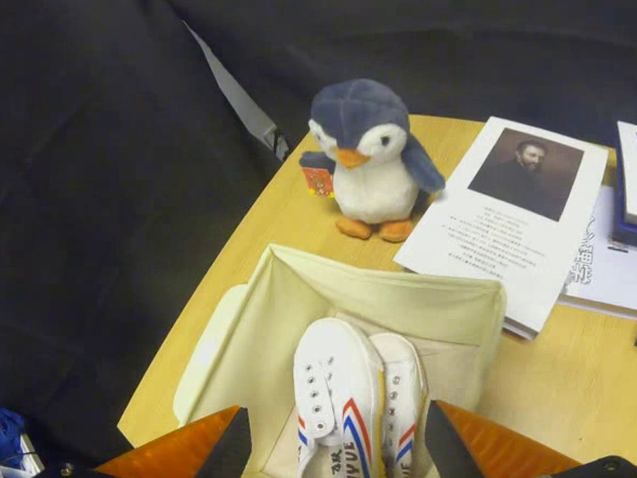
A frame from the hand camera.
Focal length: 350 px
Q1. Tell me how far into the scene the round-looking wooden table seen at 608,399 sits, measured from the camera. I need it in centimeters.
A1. 20.1cm

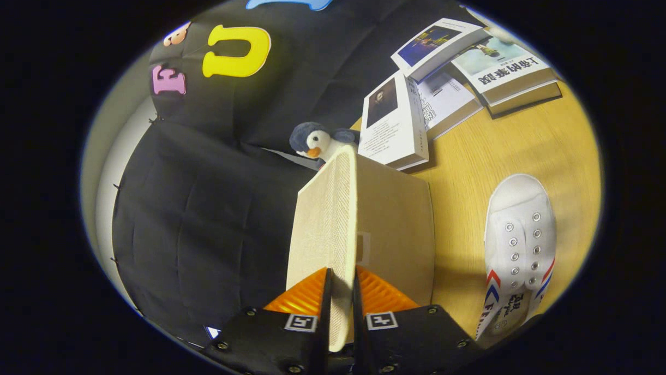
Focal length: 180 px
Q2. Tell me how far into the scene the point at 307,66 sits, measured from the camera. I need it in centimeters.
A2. 48.9cm

